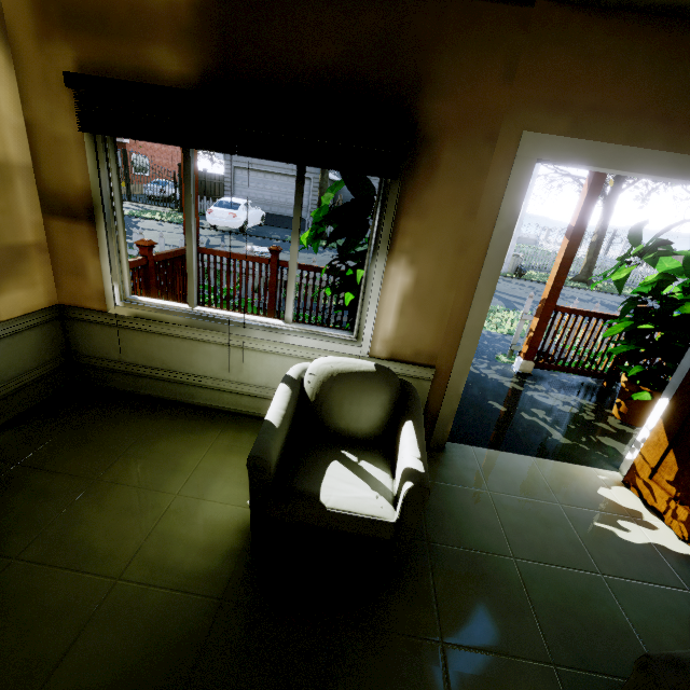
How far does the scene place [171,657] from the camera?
1.37 m

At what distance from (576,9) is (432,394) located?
2.31m

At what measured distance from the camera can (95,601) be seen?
150 cm

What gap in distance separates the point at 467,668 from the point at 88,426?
268cm

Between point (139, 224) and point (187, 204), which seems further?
point (139, 224)

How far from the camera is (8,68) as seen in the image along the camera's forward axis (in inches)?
80.3

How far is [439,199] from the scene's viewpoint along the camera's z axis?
212 centimetres

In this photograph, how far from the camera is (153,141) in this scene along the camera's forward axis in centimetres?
206

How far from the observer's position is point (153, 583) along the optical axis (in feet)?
5.24

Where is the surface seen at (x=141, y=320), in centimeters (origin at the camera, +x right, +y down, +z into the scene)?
(-153, -18, 260)

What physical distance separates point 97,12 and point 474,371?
4.42 meters

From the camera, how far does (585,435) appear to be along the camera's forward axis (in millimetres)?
3320

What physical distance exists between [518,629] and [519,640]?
0.05 metres

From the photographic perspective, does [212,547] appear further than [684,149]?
No

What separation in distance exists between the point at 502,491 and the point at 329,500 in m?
1.53

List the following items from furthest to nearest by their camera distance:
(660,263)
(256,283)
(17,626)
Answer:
(256,283)
(660,263)
(17,626)

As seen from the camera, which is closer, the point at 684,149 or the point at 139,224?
the point at 684,149

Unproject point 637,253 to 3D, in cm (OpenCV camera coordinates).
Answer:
(287, -89, 338)

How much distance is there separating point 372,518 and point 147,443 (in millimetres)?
1724

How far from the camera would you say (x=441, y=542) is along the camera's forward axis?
201 cm

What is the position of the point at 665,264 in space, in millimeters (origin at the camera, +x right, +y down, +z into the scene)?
(3485, -873, 3748)

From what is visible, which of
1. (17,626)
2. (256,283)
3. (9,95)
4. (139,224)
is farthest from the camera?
(139,224)

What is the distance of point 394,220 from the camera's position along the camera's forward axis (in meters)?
2.19
